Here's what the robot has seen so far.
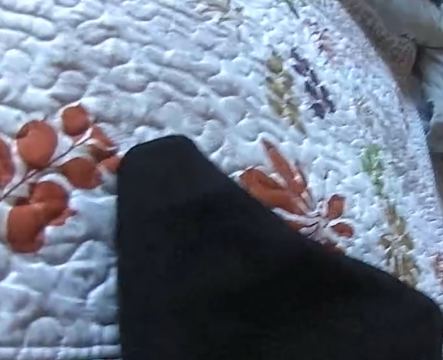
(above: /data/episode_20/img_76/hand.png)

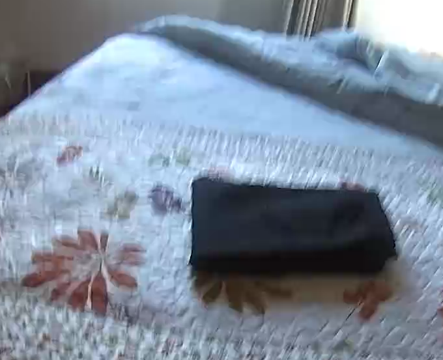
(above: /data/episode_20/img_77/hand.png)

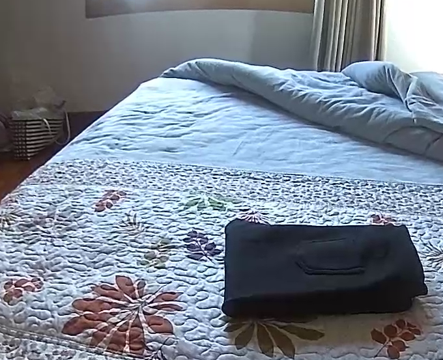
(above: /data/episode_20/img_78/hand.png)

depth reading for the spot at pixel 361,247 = 640 mm
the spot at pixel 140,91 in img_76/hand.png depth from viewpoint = 235 mm
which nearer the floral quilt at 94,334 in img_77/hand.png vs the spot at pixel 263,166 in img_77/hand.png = The floral quilt at 94,334 in img_77/hand.png
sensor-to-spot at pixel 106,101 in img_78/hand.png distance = 2580 mm
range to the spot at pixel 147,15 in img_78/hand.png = 2325 mm
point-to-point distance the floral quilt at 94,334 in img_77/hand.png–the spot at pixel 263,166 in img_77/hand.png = 535 mm
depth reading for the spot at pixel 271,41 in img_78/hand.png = 2285 mm
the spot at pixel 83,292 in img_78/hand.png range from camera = 602 mm
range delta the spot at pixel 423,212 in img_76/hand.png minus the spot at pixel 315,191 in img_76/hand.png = 273 mm
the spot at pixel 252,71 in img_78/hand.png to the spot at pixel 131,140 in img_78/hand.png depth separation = 370 mm
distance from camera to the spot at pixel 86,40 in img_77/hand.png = 2352 mm
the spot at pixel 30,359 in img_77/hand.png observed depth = 381 mm
